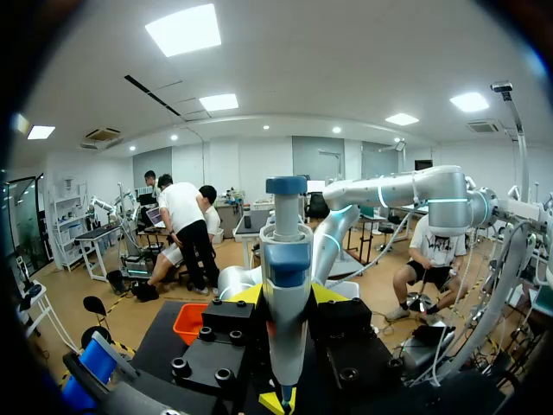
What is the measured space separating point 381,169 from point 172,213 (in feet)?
20.76

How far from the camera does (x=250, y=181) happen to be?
5.12 meters

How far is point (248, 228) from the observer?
1931 millimetres

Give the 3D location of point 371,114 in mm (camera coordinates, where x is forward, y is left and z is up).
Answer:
(3167, -1826, 2173)

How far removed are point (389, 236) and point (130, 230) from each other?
4.89m

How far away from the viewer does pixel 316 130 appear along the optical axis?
442.5cm

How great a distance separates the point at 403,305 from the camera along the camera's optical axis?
1.33 metres

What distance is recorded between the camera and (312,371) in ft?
1.25

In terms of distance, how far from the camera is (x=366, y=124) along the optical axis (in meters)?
3.73

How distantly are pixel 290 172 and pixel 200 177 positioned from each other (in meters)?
2.68

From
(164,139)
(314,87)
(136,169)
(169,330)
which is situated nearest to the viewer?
(169,330)

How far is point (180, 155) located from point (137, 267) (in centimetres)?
397.7

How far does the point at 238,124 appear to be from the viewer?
12.090ft

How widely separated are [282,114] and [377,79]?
212.4cm

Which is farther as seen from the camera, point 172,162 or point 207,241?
point 172,162

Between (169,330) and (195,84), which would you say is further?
(195,84)

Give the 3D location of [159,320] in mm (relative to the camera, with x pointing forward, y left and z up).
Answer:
(529, 515, -425)

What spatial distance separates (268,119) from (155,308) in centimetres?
385.0

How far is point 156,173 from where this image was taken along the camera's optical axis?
467.8 centimetres

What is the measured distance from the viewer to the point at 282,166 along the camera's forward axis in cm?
521.2

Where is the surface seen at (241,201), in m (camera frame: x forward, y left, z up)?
(4.126, 1.005, 0.335)

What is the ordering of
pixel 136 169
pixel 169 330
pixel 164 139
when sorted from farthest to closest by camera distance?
pixel 136 169 → pixel 164 139 → pixel 169 330
